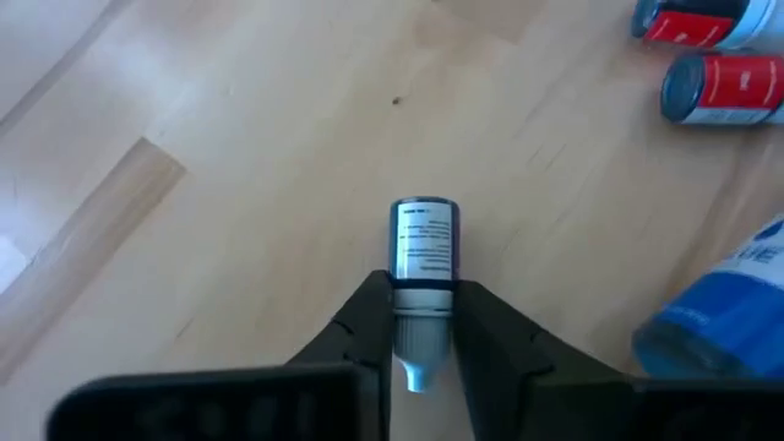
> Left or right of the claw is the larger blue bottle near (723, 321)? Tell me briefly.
To reach the larger blue bottle near (723, 321), the hand has to go right.
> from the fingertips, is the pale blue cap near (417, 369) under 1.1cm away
Nope
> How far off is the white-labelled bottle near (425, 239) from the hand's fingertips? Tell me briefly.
From the end effector fingertips to the white-labelled bottle near (425, 239) it is 2.2cm.
